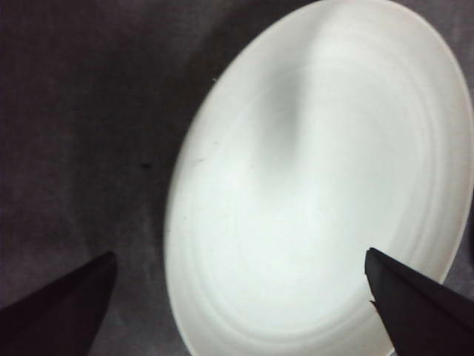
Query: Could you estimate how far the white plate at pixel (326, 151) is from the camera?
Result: 0.189 meters
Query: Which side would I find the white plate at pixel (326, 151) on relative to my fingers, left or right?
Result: Right
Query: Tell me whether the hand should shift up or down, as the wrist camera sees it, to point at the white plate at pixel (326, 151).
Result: Up
